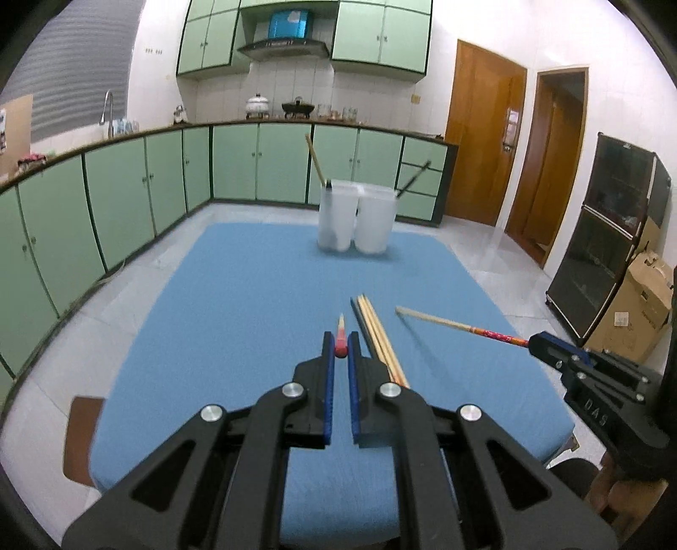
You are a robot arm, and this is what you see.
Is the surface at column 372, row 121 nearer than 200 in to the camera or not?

Yes

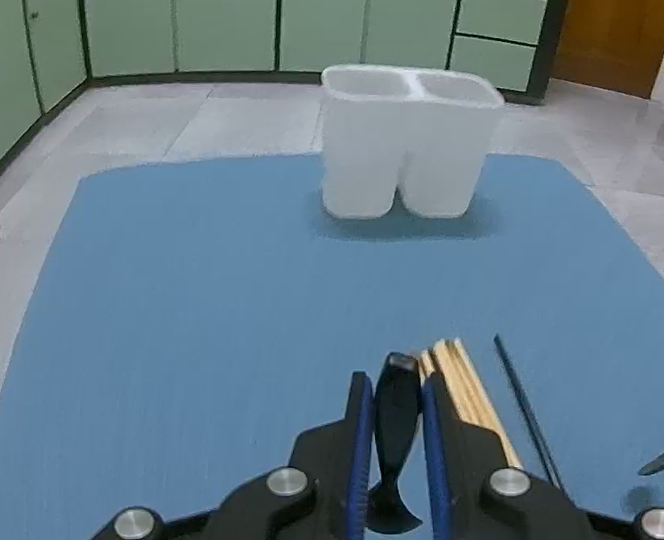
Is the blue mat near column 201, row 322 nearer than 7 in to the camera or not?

No

